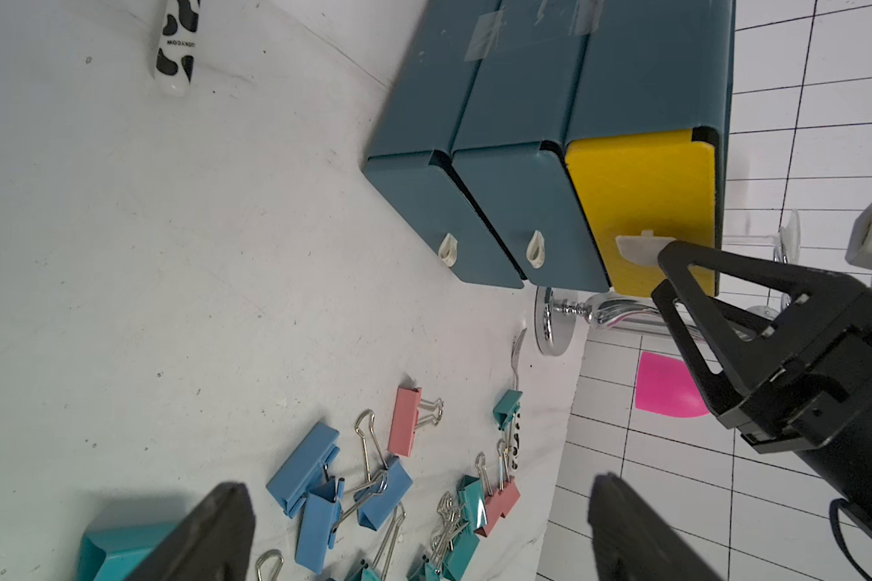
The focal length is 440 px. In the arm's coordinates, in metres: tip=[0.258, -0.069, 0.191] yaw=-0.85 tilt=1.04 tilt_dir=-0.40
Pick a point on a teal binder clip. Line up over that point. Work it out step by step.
Teal binder clip: at (114, 551)
Where the gripper would land: (69, 352)
Gap right in the image ≈ 0.003 m
Gap up in the image ≈ -0.080 m
Image right, in the arm's axes = (cos(yaw), sin(yaw)) = (cos(-0.85), sin(-0.85)) = (0.660, -0.751)
Image up, in the arm's axes = (-sin(yaw), cos(yaw)) = (0.751, 0.660)
Move = gap right × image right + gap up × image up = 0.003 × (0.660, -0.751) + (-0.080) × (0.751, 0.660) = (-0.058, -0.055) m
Goal = tip + move = (0.258, -0.069) + (-0.058, -0.055) = (0.200, -0.124) m
Distance to move = √((-0.058)² + (-0.055)²) = 0.080 m
Lined up before the move (within 0.02 m)? 0.080 ≥ 0.02, so no
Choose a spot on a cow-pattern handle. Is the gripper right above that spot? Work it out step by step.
Cow-pattern handle: at (174, 55)
Where the gripper would land: (69, 352)
Gap right in the image ≈ 0.044 m
Gap up in the image ≈ 0.125 m
Image right, in the arm's axes = (cos(yaw), sin(yaw)) = (cos(-0.85), sin(-0.85)) = (0.660, -0.751)
Image up, in the arm's axes = (-sin(yaw), cos(yaw)) = (0.751, 0.660)
Move = gap right × image right + gap up × image up = 0.044 × (0.660, -0.751) + 0.125 × (0.751, 0.660) = (0.123, 0.049) m
Goal = tip + move = (0.258, -0.069) + (0.123, 0.049) = (0.381, -0.020) m
Distance to move = √(0.123² + 0.049²) = 0.132 m
Lined up (within 0.02 m)? 0.132 ≥ 0.02, so no
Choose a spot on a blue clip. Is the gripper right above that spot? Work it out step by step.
Blue clip: at (301, 475)
Where the gripper would land: (69, 352)
Gap right in the image ≈ 0.111 m
Gap up in the image ≈ -0.102 m
Image right, in the arm's axes = (cos(yaw), sin(yaw)) = (cos(-0.85), sin(-0.85)) = (0.660, -0.751)
Image up, in the arm's axes = (-sin(yaw), cos(yaw)) = (0.751, 0.660)
Move = gap right × image right + gap up × image up = 0.111 × (0.660, -0.751) + (-0.102) × (0.751, 0.660) = (-0.003, -0.151) m
Goal = tip + move = (0.258, -0.069) + (-0.003, -0.151) = (0.255, -0.220) m
Distance to move = √((-0.003)² + (-0.151)²) = 0.151 m
Lined up (within 0.02 m)? 0.151 ≥ 0.02, so no
